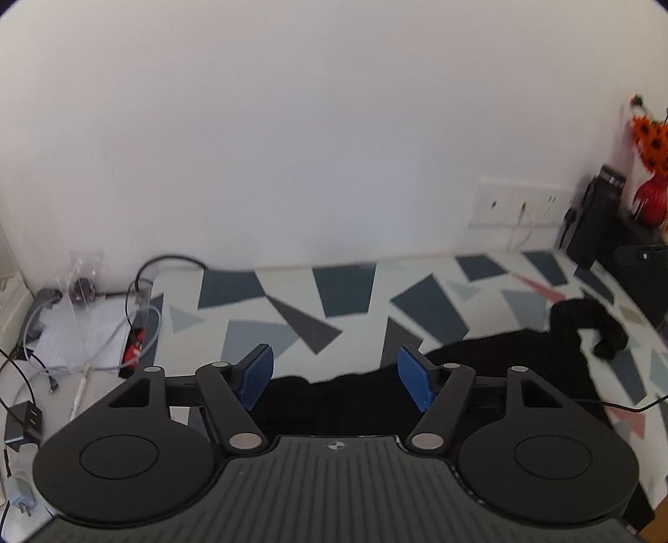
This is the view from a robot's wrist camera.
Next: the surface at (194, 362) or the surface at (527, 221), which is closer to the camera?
the surface at (194, 362)

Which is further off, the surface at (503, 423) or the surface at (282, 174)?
the surface at (282, 174)

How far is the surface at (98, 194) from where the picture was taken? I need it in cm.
about 36.3 cm

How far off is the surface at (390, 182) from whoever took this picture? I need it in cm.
about 45.3 cm

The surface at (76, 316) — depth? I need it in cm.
about 37.6 cm

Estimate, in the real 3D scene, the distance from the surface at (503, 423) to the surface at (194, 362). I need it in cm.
about 38.4 cm

